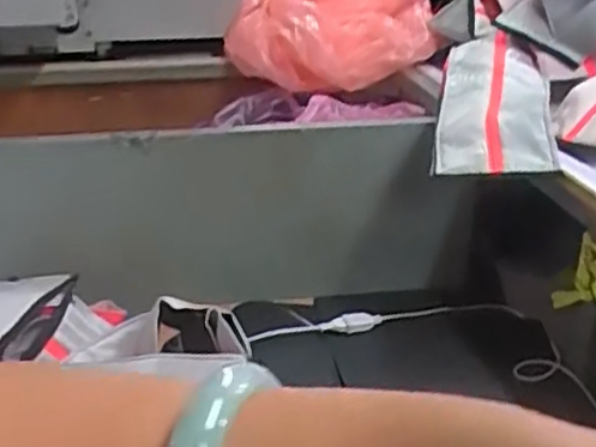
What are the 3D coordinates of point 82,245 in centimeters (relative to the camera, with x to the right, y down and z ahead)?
(-30.2, 3.0, 108.8)

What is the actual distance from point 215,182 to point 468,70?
1.209 feet

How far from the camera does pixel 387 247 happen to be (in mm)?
1045

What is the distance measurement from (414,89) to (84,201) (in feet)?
1.930

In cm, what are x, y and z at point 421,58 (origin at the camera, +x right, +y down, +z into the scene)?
(20.2, -27.1, 127.8)

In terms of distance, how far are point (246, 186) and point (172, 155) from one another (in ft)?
0.409

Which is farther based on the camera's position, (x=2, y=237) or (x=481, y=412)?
(x=2, y=237)

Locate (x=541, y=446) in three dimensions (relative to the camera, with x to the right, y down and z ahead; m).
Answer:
(0.062, 0.057, 0.200)

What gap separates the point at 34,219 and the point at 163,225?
17.2 centimetres

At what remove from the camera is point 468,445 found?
20.6 cm

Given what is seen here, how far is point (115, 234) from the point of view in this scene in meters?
1.095

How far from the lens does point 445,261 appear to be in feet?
3.538

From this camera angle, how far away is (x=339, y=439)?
0.215 meters

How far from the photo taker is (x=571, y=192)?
0.874m

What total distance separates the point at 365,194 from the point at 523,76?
25.9 cm

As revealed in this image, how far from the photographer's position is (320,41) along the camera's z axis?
129.8 centimetres

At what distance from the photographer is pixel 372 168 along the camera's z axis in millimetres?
1049

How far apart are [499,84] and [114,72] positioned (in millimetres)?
611

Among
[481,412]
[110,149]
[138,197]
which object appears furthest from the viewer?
[138,197]

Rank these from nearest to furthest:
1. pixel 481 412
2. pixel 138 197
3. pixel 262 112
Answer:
pixel 481 412 < pixel 138 197 < pixel 262 112

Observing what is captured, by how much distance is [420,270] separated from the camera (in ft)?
3.505

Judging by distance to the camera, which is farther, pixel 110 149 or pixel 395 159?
pixel 395 159

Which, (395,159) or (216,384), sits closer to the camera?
(216,384)
